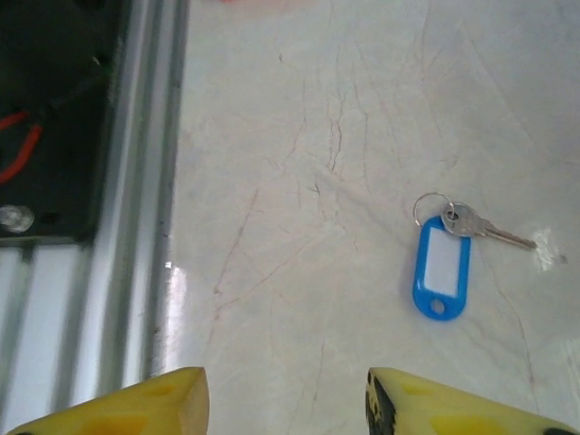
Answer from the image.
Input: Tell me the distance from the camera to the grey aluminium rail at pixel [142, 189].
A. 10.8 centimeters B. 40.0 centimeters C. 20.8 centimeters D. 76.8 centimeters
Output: C. 20.8 centimeters
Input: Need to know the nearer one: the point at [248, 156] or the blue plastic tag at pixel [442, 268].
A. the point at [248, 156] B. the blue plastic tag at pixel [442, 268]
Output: B. the blue plastic tag at pixel [442, 268]
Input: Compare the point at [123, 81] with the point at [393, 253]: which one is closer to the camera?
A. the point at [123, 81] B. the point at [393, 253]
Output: B. the point at [393, 253]
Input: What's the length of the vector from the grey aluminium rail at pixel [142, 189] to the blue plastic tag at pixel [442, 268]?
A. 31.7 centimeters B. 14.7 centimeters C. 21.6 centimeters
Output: B. 14.7 centimeters
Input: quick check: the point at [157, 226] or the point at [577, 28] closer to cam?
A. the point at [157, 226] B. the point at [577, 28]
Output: A. the point at [157, 226]
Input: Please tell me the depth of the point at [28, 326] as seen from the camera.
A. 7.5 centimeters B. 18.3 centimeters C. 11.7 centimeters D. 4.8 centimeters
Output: B. 18.3 centimeters
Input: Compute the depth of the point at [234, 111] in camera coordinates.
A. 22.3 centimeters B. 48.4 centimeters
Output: A. 22.3 centimeters
